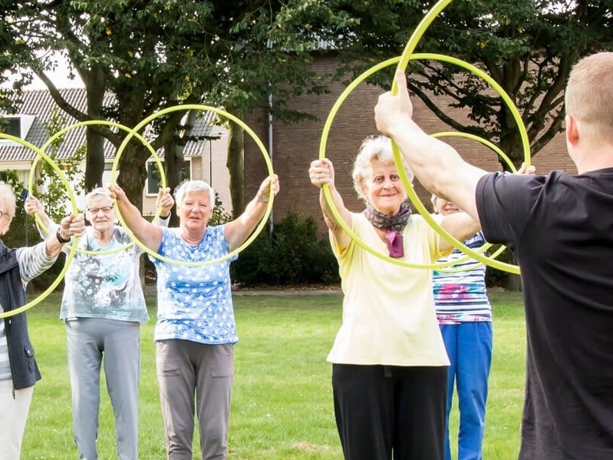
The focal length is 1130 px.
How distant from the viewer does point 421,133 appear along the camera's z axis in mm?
3793

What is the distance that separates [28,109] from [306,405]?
51621mm

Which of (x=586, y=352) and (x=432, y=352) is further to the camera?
(x=432, y=352)

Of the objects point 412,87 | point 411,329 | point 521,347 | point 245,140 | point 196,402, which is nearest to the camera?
point 411,329

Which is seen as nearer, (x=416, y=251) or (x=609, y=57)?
(x=609, y=57)

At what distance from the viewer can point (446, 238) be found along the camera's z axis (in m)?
4.92

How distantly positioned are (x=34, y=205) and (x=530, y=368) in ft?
14.0

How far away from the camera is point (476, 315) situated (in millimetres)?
8822

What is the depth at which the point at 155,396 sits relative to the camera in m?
13.2

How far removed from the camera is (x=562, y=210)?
3.27m

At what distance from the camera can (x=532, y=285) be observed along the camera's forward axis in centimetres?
335

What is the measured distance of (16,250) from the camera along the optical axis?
7.12 metres

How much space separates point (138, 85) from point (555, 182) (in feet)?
75.7

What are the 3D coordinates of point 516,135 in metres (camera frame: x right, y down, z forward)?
(5.31, -2.39, 29.12)

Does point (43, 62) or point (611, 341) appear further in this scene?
point (43, 62)

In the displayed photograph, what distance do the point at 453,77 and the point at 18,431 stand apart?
1004 inches

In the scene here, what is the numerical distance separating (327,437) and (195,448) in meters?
1.27

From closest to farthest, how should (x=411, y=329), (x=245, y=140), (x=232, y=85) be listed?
1. (x=411, y=329)
2. (x=232, y=85)
3. (x=245, y=140)

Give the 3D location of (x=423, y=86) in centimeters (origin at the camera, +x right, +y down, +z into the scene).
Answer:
(304, -376, 3000)

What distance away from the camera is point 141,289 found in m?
8.89

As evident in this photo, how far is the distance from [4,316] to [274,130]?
32538mm

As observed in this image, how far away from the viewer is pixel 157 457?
9.83 metres

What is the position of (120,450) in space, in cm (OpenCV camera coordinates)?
(-150, 178, 897)
